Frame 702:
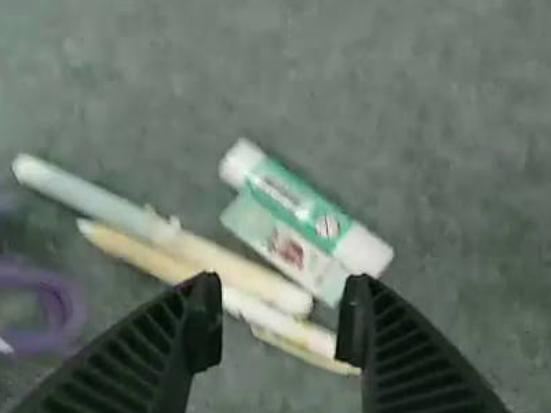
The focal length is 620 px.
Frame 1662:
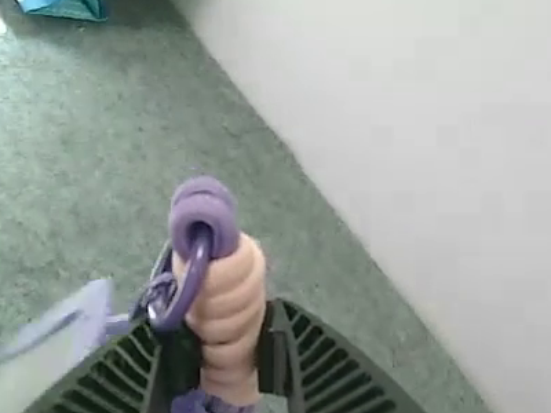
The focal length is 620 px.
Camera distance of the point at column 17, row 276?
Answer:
Looks like 15.2 inches.
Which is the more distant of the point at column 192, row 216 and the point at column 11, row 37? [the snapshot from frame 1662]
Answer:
the point at column 11, row 37
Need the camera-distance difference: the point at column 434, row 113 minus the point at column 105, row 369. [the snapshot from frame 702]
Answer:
The point at column 434, row 113 is 7.6 inches farther back.
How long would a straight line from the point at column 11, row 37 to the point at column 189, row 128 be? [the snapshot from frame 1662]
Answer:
Looks like 6.3 inches.
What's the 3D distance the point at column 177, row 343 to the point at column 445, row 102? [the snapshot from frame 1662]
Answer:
They're about 15.6 inches apart.
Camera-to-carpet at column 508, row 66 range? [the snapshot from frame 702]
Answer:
It's roughly 11.9 inches from the lens.
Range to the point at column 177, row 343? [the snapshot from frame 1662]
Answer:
Close to 4.5 inches.
